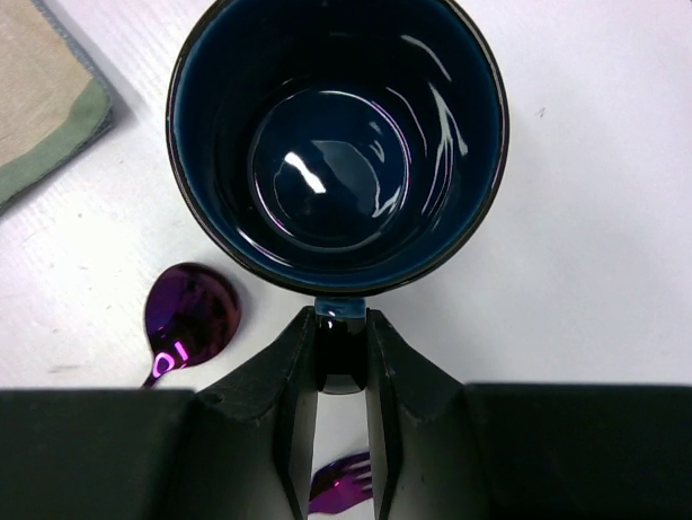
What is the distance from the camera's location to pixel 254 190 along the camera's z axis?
0.17 metres

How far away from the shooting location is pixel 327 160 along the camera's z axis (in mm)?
171

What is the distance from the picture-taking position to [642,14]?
0.21 m

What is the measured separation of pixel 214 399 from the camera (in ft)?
0.23

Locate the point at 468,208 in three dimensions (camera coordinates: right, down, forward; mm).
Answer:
(36, -15, 130)

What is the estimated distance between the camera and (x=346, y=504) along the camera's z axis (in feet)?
0.69

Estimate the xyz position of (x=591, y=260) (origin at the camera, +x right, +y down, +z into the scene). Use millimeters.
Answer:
(118, 0, 214)

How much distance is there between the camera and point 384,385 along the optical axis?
0.08 metres

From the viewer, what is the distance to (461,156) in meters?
0.14

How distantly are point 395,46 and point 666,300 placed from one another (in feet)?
0.61

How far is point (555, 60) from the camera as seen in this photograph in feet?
0.67

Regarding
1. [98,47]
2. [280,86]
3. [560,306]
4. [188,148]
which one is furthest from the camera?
[560,306]

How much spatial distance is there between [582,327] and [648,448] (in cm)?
20.9

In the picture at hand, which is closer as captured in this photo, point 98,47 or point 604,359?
point 98,47

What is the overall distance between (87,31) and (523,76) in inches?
7.59

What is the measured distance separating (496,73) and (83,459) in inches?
5.02

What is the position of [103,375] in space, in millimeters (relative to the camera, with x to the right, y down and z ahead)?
(-108, 51, 195)

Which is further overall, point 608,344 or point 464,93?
point 608,344

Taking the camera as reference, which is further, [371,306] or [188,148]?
[371,306]

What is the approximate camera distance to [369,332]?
11.9 cm

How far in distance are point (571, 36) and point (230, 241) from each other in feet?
0.62

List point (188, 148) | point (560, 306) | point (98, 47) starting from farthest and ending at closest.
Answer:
point (560, 306), point (98, 47), point (188, 148)

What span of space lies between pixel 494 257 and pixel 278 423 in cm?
17.0
